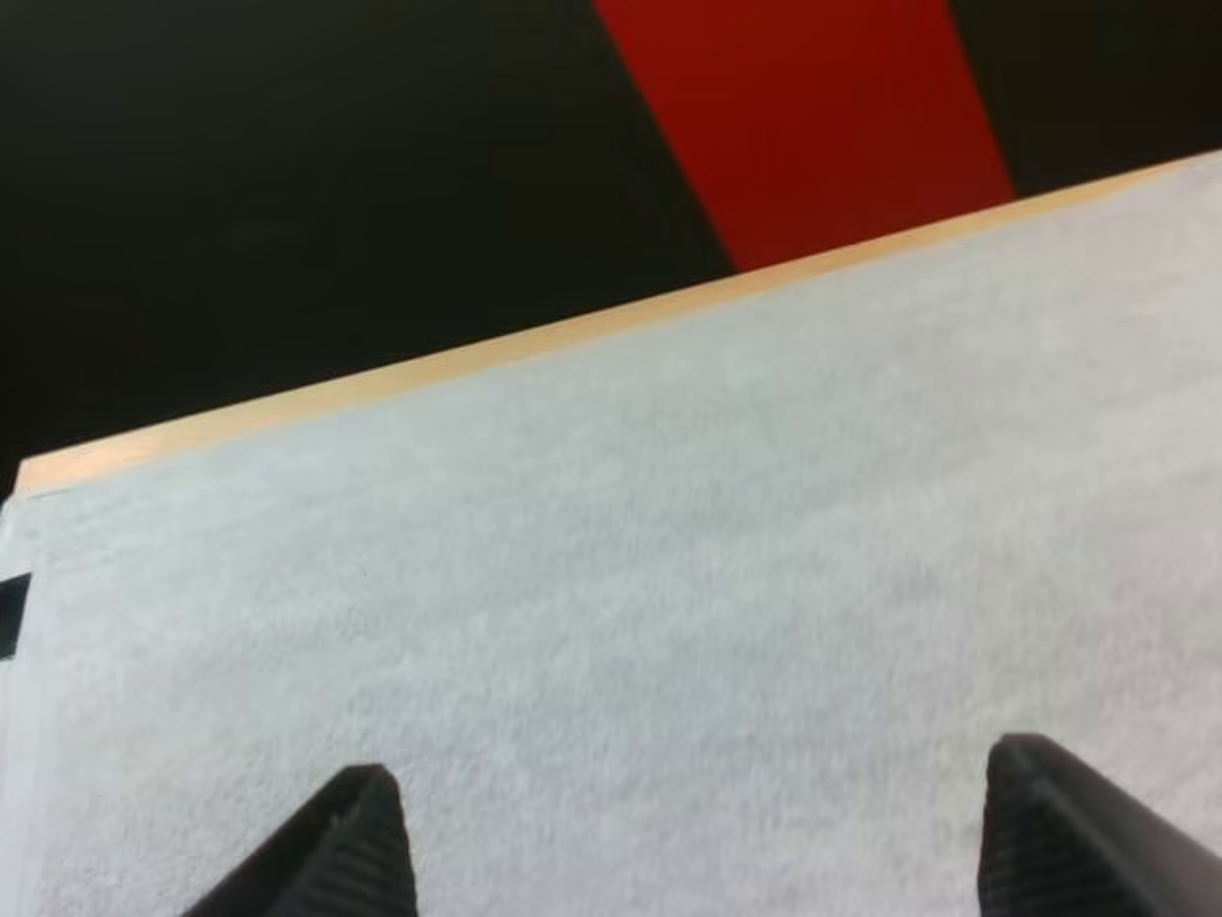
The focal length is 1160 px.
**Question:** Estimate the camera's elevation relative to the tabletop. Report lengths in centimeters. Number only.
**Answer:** 37.9

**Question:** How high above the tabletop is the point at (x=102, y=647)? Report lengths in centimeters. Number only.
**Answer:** 0.0

